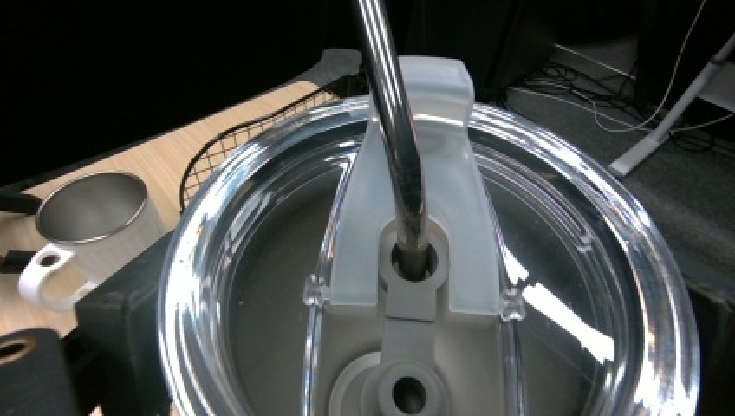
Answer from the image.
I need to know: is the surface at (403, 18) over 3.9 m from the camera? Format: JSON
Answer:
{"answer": false}
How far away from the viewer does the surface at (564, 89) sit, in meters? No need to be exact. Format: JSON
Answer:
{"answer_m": 1.9}
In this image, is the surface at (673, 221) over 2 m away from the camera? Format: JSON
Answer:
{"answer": false}
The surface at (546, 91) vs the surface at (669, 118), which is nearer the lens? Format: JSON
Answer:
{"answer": "surface at (669, 118)"}
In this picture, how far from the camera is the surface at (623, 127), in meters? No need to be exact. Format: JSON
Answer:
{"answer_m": 1.7}
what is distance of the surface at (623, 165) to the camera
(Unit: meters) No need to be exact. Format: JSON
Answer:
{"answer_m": 1.5}
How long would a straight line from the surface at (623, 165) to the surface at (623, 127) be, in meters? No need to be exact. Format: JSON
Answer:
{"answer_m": 0.3}
